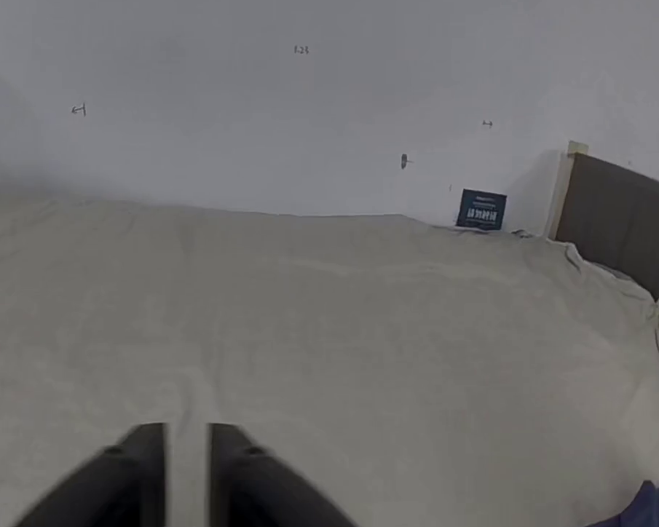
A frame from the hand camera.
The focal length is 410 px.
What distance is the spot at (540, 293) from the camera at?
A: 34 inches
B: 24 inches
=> A
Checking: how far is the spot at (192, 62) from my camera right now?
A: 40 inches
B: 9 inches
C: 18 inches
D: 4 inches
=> A
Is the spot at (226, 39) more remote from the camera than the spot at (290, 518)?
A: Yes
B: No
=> A
